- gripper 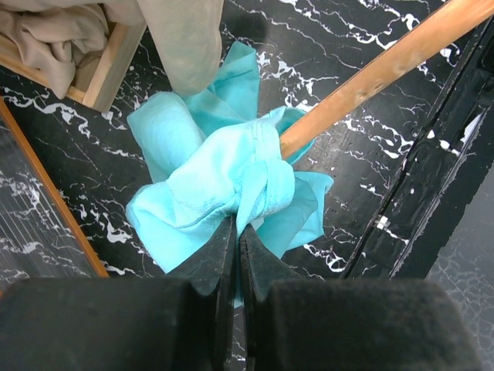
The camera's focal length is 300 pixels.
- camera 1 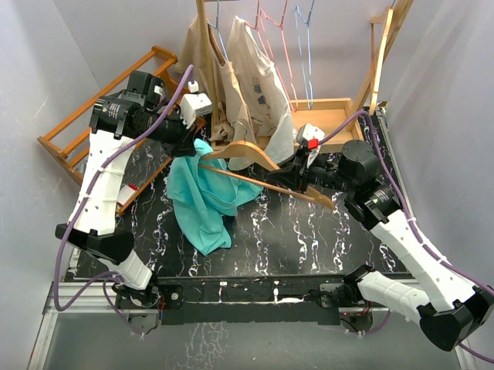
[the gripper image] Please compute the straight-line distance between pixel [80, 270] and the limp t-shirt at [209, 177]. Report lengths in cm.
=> 43.9 centimeters
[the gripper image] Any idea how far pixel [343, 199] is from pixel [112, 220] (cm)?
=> 37.0 centimeters
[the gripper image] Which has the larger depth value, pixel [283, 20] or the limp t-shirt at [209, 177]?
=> Pixel [283, 20]
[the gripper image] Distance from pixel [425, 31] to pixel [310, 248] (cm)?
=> 42.3 centimeters
